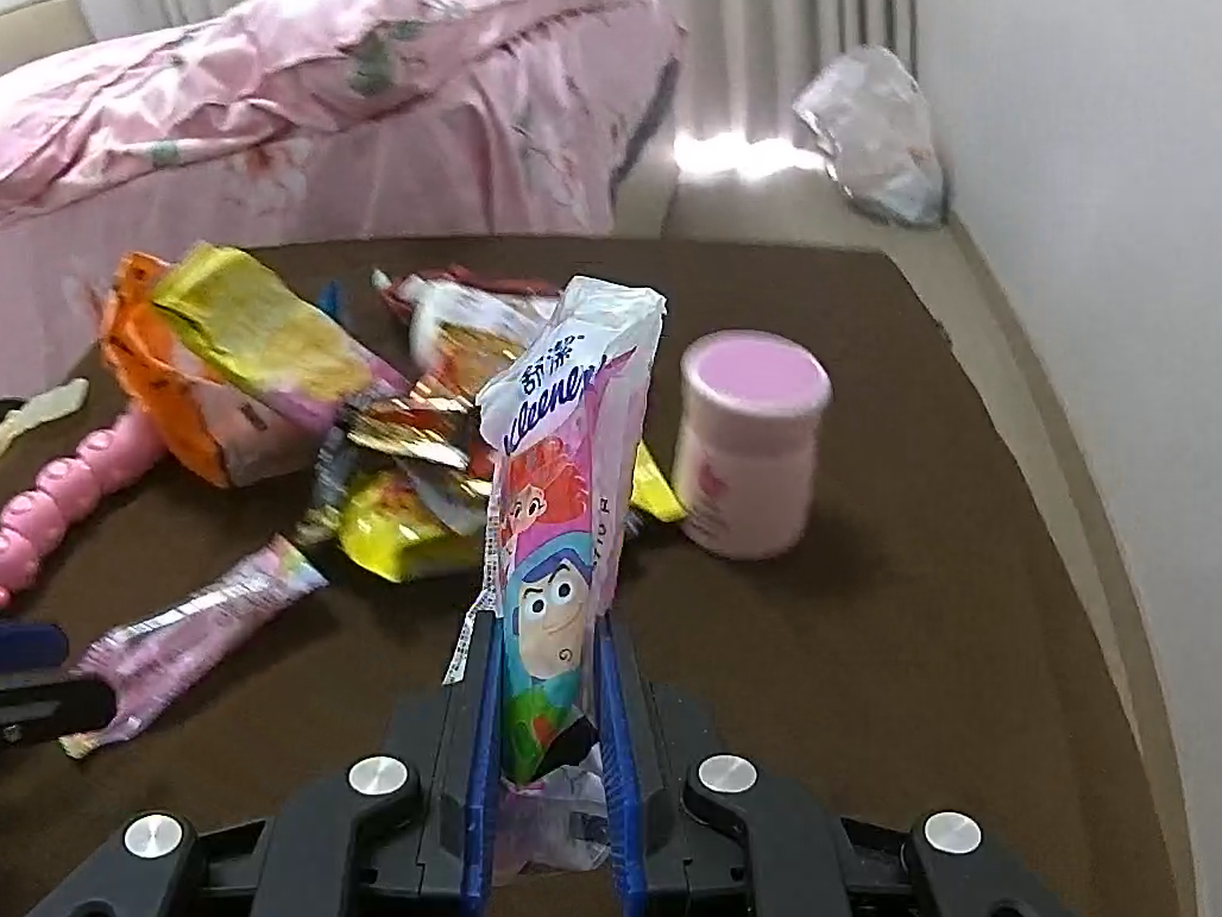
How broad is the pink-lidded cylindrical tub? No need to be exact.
~0.05 meters
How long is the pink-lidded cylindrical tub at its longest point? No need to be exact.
~0.08 meters
